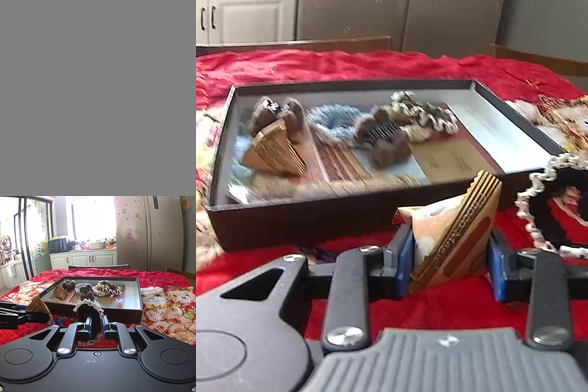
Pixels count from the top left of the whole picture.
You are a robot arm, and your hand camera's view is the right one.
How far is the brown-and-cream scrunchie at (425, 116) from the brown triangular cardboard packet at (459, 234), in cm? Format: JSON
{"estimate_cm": 24.8}

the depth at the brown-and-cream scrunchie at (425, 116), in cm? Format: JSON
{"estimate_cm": 36.3}

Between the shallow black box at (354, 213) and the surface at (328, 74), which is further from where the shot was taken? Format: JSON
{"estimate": "surface at (328, 74)"}

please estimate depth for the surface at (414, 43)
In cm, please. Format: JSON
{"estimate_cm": 142.5}

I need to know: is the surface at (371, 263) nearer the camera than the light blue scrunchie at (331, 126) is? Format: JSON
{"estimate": true}

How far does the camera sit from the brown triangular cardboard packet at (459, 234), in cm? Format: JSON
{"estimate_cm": 13.5}

